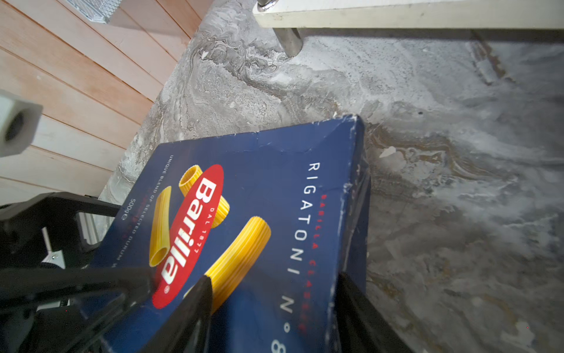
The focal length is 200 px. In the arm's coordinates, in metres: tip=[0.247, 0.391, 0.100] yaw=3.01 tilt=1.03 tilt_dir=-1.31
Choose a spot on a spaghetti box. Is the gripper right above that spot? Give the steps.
Spaghetti box: at (245, 209)
Where the gripper would land: (266, 285)
Gap right in the image ≈ -0.012 m
Gap up in the image ≈ 0.037 m
Image right, in the arm's axes = (cos(yaw), sin(yaw)) = (cos(3.01), sin(3.01)) = (-0.991, 0.131)
Image up, in the arm's axes = (-sin(yaw), cos(yaw)) = (-0.131, -0.991)
Move = gap right · image right + gap up · image up = -0.012 · (-0.991, 0.131) + 0.037 · (-0.131, -0.991) = (0.007, -0.038) m
Target = tip + move = (0.247, 0.391) + (0.007, -0.038) = (0.254, 0.353) m
Length of the move = √(0.007² + (-0.038)²) = 0.039 m
Lined up (within 0.02 m)? 0.039 ≥ 0.02, so no
